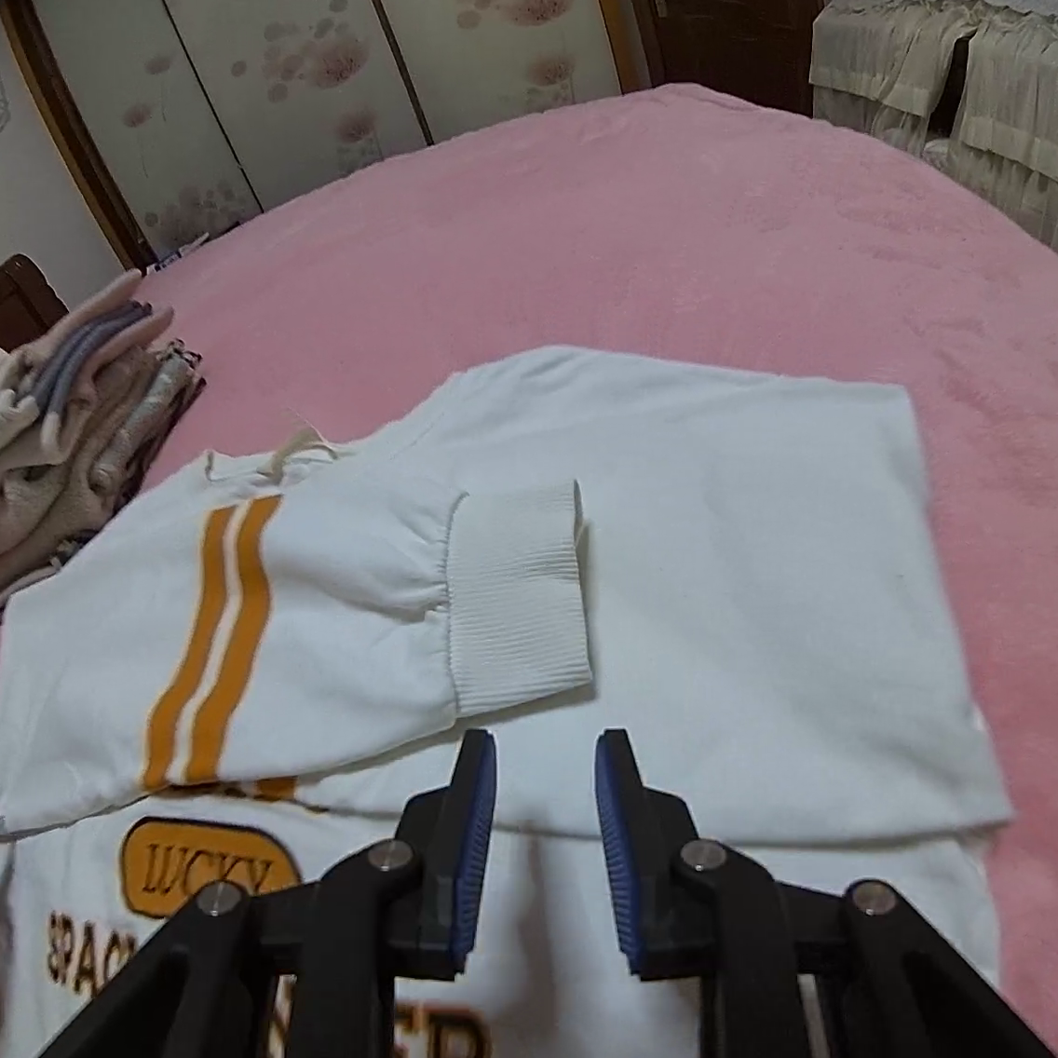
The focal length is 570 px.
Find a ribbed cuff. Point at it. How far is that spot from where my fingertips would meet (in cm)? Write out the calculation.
Where the fingertips would meet: pixel (552, 755), depth ≈ 12.9 cm
Ribbed cuff: pixel (521, 599), depth ≈ 18.6 cm
Forward = object depth - fingertip depth = 18.6 - 12.9 = 5.7 cm
Right of the fingertips ≈ -1.0 cm
Down from the fingertips ≈ -3.6 cm
Distance = √(forward² + right² + down²) = √(5.7² + (-1.0)² + (-3.6)²) = 6.8 cm
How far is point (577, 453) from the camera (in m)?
0.23
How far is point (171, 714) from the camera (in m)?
0.19
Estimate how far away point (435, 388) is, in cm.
29.8
